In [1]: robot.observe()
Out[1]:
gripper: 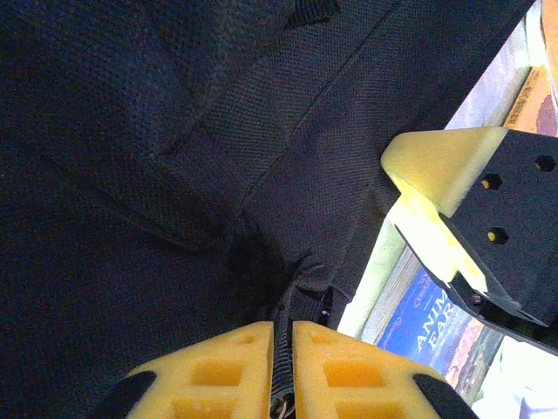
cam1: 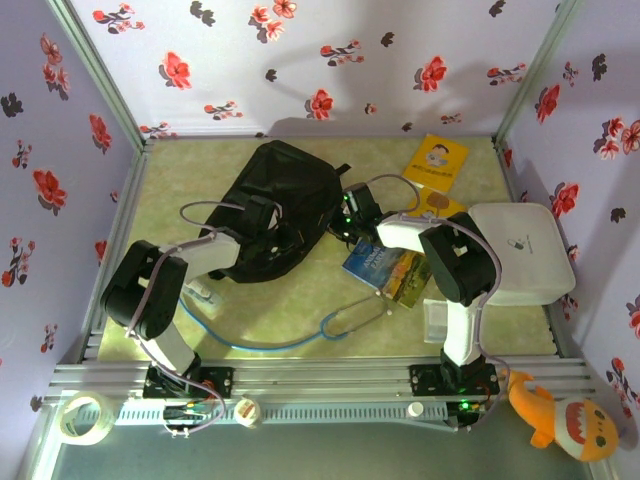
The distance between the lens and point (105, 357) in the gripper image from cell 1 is ninety-two millimetres.
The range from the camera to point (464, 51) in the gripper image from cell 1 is one hundred fifty-one millimetres.
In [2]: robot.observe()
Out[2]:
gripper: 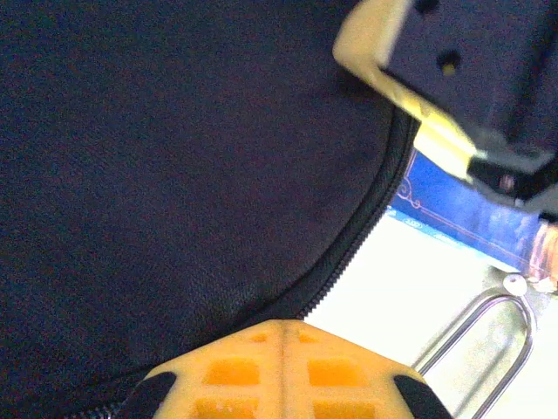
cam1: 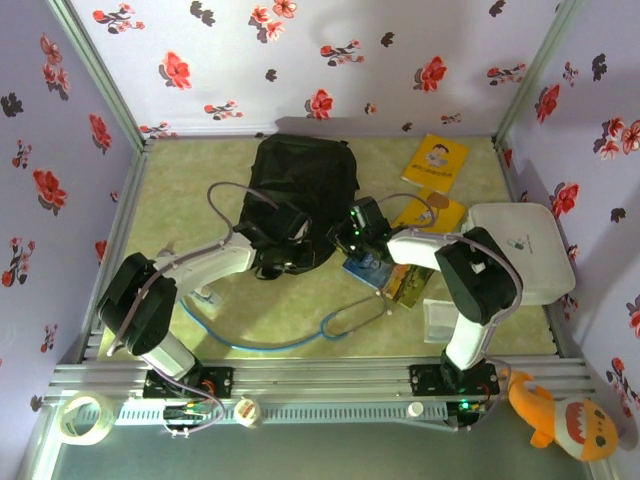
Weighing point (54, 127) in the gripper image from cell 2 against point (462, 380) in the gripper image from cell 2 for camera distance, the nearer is point (54, 127) in the gripper image from cell 2.
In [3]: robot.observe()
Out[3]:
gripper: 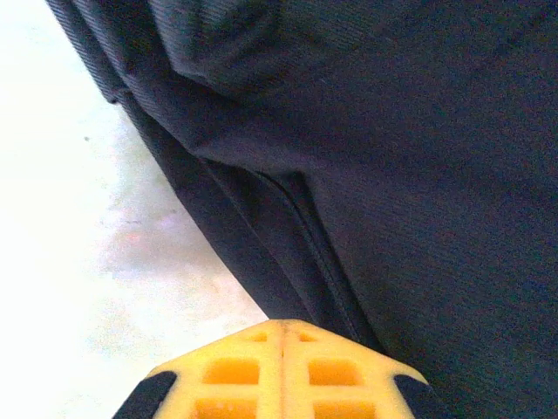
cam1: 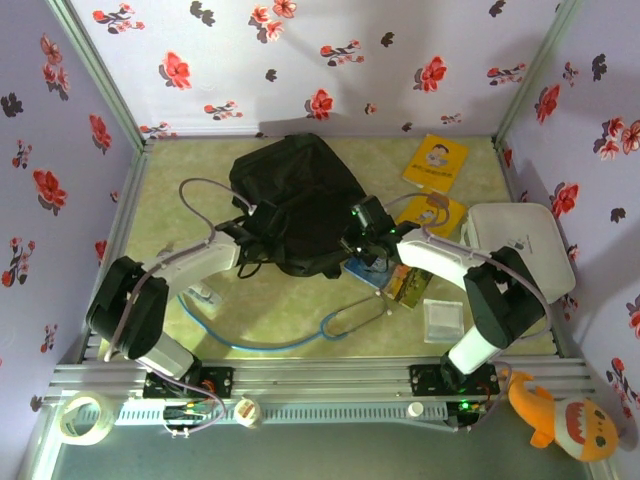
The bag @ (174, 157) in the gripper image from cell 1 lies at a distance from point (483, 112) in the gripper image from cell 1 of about two hundred ninety-seven millimetres.
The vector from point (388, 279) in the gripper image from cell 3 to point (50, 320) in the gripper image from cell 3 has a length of one hundred thirty-seven millimetres.
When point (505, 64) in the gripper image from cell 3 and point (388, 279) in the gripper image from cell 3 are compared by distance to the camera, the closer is point (388, 279) in the gripper image from cell 3.
